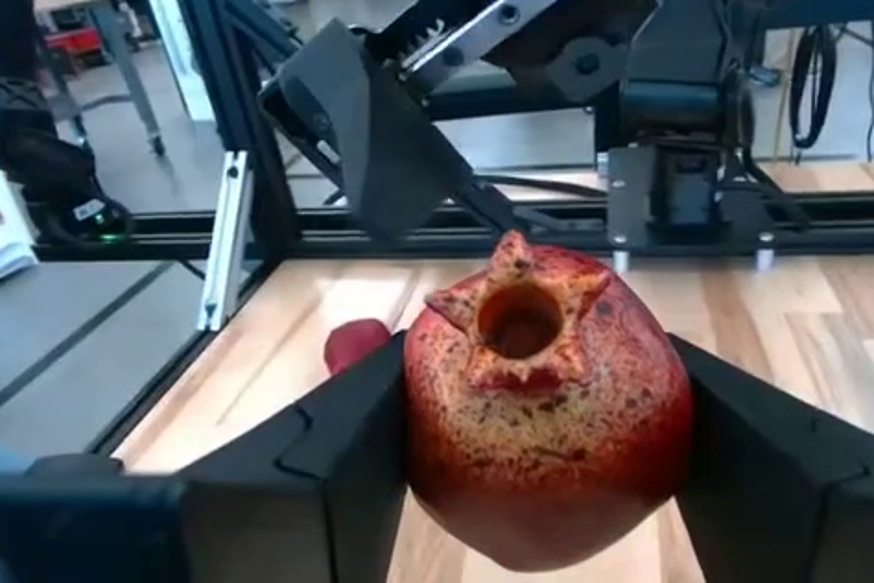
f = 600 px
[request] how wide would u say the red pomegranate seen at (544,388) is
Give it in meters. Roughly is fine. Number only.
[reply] 0.04
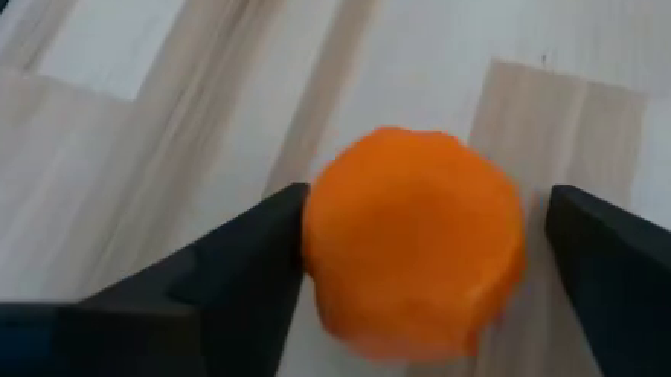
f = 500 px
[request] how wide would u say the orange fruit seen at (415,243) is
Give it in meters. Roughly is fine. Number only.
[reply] 0.04
